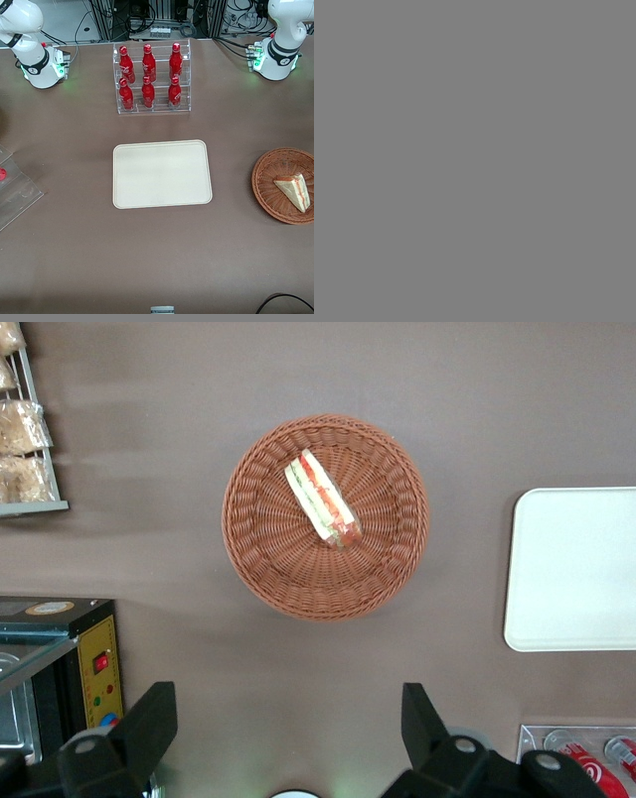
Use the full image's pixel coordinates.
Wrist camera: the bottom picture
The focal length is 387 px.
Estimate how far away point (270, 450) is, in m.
0.537
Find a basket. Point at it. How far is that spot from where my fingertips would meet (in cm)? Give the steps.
Where the fingertips would meet: at (292, 688), depth: about 16.3 cm
Basket: at (262, 560), depth: about 59.2 cm
Forward = object depth - fingertip depth = 59.2 - 16.3 = 42.9 cm
Right of the fingertips: about -7.8 cm
Down from the fingertips: about -6.0 cm
Distance = sqrt(forward^2 + right^2 + down^2) = sqrt(42.9^2 + (-7.8)^2 + (-6.0)^2) = 44.0 cm
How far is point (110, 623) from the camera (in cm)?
61.7
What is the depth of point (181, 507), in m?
0.599
